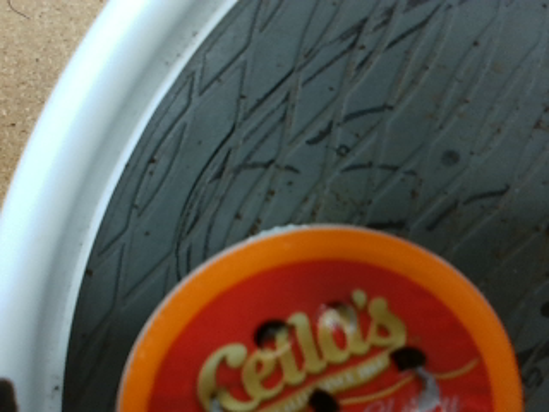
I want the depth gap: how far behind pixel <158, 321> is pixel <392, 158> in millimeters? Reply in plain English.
About 42 millimeters further away.
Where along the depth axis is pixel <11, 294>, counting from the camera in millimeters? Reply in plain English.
97 millimeters.
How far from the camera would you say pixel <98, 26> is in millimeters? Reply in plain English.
About 92 millimeters from the camera.
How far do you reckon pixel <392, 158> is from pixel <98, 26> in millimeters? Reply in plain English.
roughly 60 millimeters
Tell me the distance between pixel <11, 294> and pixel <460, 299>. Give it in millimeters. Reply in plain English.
Around 79 millimeters, point to point.
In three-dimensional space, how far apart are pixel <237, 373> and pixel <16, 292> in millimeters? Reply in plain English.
approx 54 millimeters
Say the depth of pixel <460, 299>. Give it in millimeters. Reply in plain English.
Approximately 65 millimeters.
